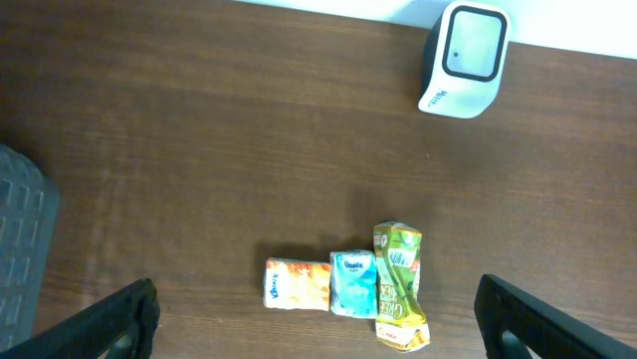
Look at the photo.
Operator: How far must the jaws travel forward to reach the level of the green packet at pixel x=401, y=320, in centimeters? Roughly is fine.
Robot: 18 cm
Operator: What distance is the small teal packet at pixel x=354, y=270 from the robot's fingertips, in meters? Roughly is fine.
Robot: 0.29 m
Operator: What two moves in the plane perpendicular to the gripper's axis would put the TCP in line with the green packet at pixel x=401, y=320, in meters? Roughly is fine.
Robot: right: 0.09 m; down: 0.22 m
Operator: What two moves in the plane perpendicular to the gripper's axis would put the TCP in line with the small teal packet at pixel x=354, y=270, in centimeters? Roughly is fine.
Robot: right: 4 cm; down: 18 cm
